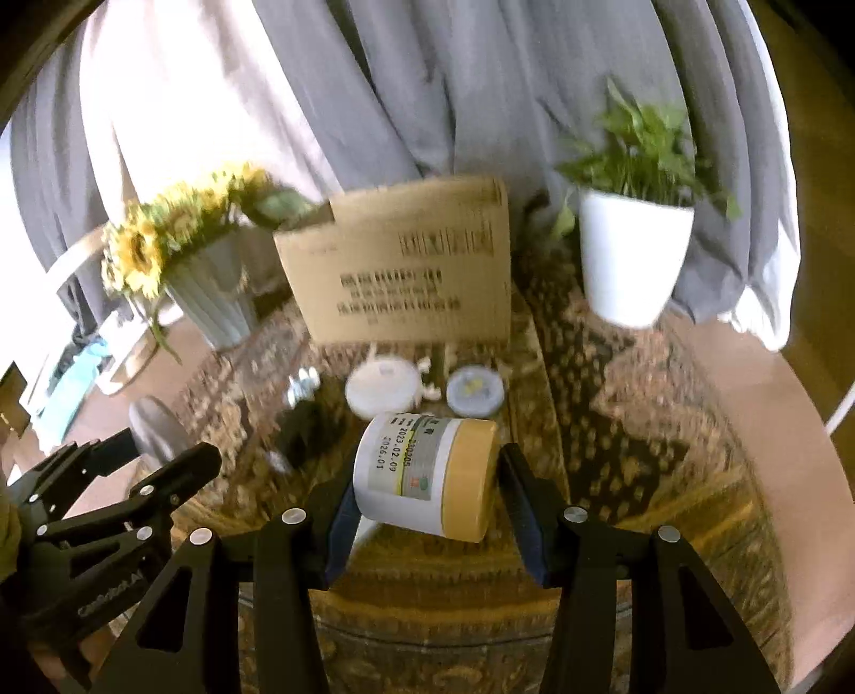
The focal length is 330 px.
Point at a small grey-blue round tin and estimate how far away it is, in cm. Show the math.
Location: (475, 393)
Endpoints: (445, 391), (504, 391)
Span in the image = 504 - 445 = 59 px
True span ≈ 5.1 cm
Distance from the camera = focal length × true span / span in the image = 330 × 5.1 / 59 = 28.5 cm
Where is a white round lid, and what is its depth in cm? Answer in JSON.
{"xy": [382, 386], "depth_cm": 28.3}
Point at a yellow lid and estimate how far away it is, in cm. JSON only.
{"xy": [469, 481], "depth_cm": 8.5}
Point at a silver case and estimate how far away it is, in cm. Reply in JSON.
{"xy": [154, 427], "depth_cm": 11.1}
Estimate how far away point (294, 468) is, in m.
0.26
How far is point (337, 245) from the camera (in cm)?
28.7
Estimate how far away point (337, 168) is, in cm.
45.9
